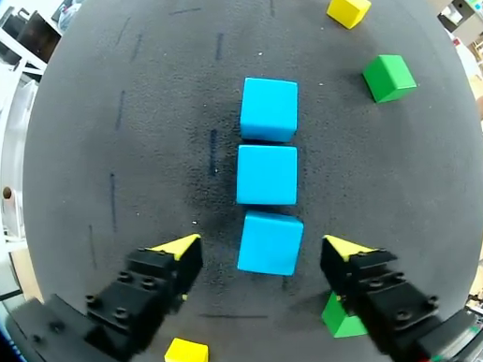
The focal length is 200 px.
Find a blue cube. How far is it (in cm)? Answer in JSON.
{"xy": [269, 104], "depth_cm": 10.2}
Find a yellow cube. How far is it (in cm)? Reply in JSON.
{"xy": [348, 7], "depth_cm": 12.3}
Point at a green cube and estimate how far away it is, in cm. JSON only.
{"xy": [387, 76], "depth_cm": 11.2}
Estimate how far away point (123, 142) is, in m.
0.12
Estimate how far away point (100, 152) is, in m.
0.12
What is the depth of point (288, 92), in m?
0.10
